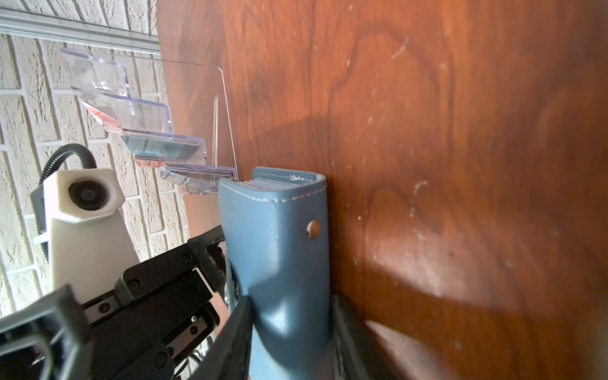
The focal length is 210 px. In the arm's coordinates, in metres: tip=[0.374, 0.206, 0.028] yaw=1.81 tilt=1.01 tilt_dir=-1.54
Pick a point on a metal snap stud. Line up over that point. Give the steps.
Metal snap stud: at (313, 227)
Where the gripper would land: (322, 289)
Error right in the image ~ 0.012 m (measured parallel to the ground, though from here the point appears left of the landing spot)
Error up in the image ~ 0.041 m
Image right, in the arm's axes = (cos(yaw), sin(yaw)) = (cos(1.81), sin(1.81)) = (-0.237, 0.972)
Image up, in the arm's axes = (-sin(yaw), cos(yaw)) = (-0.972, -0.237)
Move = error right * image right + error up * image up = 0.012 * (-0.237, 0.972) + 0.041 * (-0.972, -0.237) = (-0.043, 0.002) m
New position = tip + move = (0.374, 0.206) + (-0.043, 0.002) = (0.331, 0.208) m
Distance to move = sqrt((-0.043)**2 + 0.002**2) = 0.043 m
Lined up already (within 0.02 m)? 0.043 >= 0.02, so no
